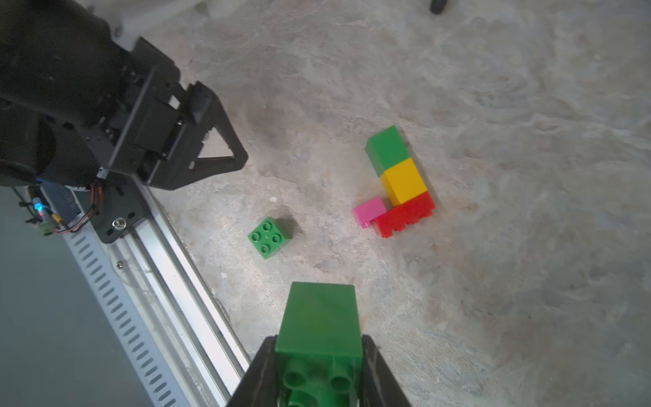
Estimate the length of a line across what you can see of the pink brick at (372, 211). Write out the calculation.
True span ≈ 3.3 cm
Edge pixels: (357, 219), (384, 206)
Span in the image = sqrt((384 - 357)^2 + (219 - 206)^2) = 30 px
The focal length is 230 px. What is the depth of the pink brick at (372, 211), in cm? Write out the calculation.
Depth = focal length * true span / span in the image = 230 * 3.3 / 30 = 25.3 cm
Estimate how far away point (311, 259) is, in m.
0.284
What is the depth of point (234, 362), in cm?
28.3
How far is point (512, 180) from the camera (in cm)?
27.3
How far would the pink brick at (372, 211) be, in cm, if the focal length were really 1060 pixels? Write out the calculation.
Depth = focal length * true span / span in the image = 1060 * 3.3 / 30 = 116.6 cm
